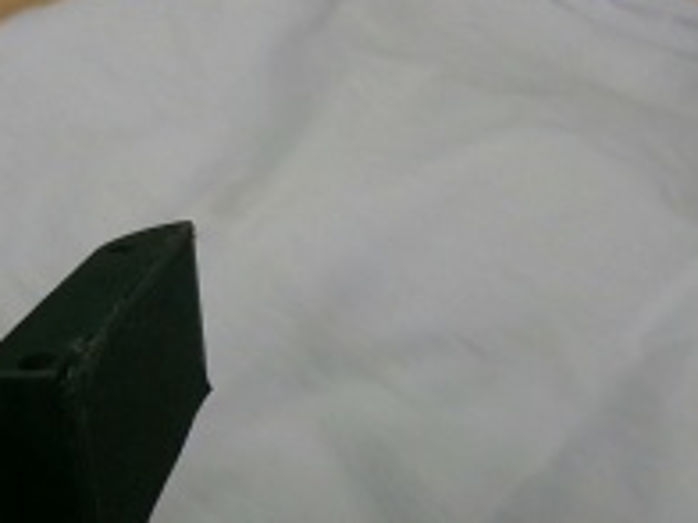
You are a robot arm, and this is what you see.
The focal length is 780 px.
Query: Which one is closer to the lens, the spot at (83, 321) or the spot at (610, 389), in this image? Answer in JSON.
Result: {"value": "spot at (83, 321)"}
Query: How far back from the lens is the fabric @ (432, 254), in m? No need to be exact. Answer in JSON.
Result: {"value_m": 0.19}
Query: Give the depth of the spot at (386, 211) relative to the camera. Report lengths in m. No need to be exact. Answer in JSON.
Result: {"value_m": 0.20}
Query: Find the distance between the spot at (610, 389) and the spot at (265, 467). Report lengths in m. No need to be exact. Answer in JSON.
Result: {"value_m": 0.08}
